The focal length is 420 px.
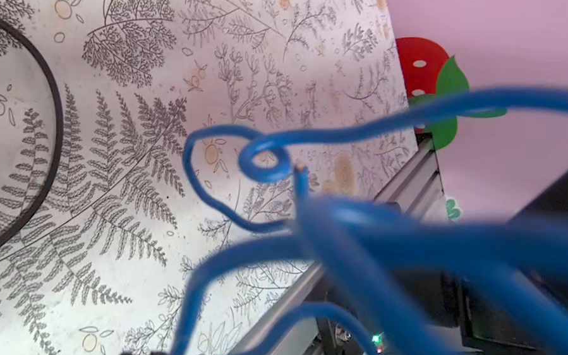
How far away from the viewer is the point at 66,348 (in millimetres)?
169

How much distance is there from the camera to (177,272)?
231 millimetres

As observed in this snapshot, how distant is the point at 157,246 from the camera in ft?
0.718

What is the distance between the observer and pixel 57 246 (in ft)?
0.546

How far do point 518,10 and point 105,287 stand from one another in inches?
23.36

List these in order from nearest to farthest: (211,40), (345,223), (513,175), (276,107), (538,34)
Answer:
(345,223) < (211,40) < (276,107) < (538,34) < (513,175)

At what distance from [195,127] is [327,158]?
0.570 ft

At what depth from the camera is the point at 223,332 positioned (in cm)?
26.3

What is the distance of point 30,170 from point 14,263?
0.117 ft

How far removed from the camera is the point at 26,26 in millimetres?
156

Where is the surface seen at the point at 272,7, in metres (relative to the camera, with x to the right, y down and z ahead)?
(-0.010, -0.127, 0.344)

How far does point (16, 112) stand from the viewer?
151 millimetres

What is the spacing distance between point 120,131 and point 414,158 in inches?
18.76

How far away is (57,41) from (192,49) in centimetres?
9.8

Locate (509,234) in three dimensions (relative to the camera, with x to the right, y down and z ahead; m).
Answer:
(0.028, 0.007, 0.071)

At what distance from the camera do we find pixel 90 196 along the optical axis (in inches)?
7.21

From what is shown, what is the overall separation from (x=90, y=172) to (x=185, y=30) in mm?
111

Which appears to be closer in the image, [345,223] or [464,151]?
[345,223]

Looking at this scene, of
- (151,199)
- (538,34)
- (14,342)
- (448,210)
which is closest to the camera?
(14,342)

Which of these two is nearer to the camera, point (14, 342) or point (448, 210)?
point (14, 342)

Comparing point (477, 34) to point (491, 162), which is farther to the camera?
point (491, 162)

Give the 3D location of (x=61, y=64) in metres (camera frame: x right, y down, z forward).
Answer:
(-0.099, -0.047, 0.171)

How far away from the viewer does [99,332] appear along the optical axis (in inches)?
7.27
